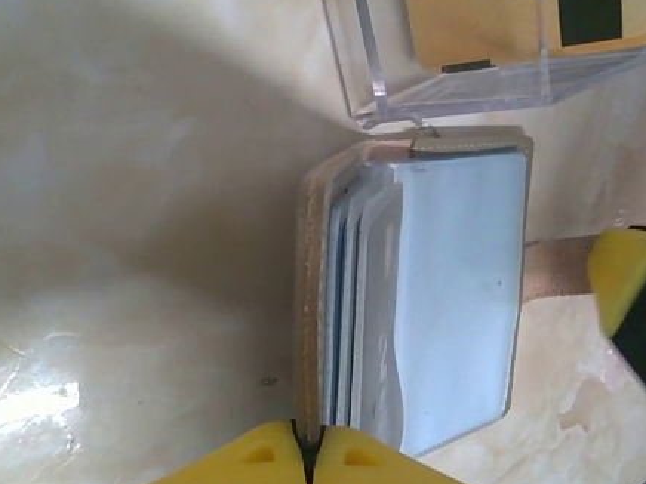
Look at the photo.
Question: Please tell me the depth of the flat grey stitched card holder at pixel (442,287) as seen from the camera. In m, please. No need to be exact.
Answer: 0.16 metres.

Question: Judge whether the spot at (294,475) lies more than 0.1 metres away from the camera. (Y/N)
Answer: N.

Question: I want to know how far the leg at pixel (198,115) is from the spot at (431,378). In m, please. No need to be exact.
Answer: No leg in this image.

